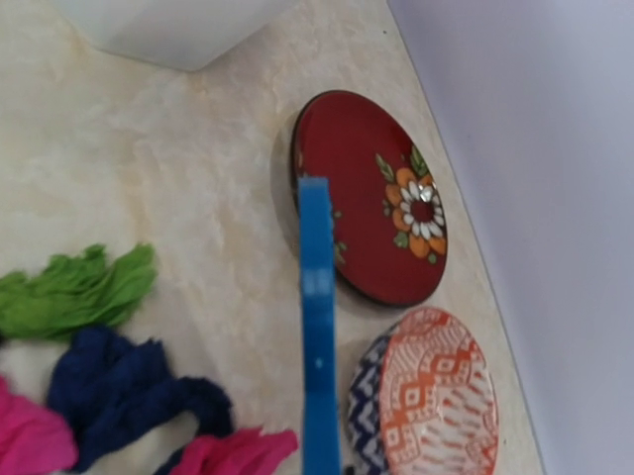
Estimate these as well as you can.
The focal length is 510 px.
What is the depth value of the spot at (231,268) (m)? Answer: Approximately 0.267 meters.
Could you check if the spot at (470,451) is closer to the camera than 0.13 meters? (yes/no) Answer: no
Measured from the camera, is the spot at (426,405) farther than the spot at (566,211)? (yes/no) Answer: no
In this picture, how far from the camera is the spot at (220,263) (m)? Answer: Roughly 0.263 meters.
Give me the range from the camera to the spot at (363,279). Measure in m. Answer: I'd say 0.317 meters.
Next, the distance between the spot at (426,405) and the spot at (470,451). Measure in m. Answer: About 0.041 meters, straight-line.
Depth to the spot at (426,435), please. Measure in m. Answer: Its depth is about 0.307 meters.
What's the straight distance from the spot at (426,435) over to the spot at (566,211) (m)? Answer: I get 0.254 meters.
